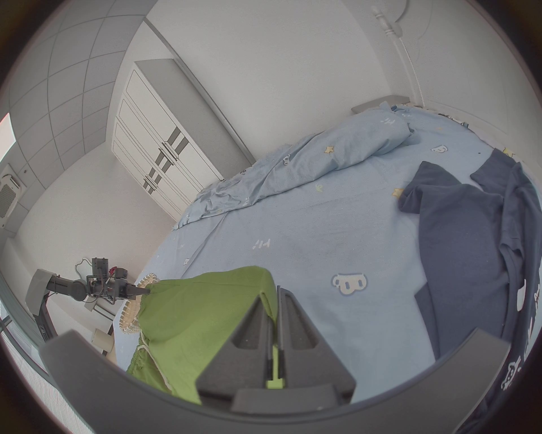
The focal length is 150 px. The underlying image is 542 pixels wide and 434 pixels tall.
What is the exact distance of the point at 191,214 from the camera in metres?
0.937

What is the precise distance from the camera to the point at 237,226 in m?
0.516

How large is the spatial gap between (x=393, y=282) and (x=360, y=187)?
0.234 m

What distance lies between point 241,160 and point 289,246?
4.794 ft

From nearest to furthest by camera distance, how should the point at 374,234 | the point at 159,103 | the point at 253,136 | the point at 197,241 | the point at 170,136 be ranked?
1. the point at 374,234
2. the point at 197,241
3. the point at 159,103
4. the point at 170,136
5. the point at 253,136

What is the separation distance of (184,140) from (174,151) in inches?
8.30

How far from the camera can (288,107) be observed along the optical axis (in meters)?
1.138

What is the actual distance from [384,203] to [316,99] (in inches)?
49.87

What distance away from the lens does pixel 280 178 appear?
1.710 feet

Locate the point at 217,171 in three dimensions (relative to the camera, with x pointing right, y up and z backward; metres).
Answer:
(-0.482, 0.419, -1.262)

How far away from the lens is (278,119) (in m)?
1.241

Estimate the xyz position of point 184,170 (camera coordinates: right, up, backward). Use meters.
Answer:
(-0.888, 0.485, -1.351)

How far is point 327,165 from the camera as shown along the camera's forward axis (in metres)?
0.423

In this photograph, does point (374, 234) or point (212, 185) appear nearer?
point (374, 234)

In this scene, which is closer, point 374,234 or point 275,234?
point 374,234

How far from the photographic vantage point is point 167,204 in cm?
194.8

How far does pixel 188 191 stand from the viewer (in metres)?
1.587

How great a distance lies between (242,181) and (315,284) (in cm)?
58.4

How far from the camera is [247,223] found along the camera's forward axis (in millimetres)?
490

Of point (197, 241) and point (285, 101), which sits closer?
point (197, 241)

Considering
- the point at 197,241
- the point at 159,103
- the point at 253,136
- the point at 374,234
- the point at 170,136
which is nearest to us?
the point at 374,234

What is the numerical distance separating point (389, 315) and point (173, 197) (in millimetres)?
2209

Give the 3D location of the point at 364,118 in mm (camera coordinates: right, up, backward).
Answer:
(346, 364, -417)
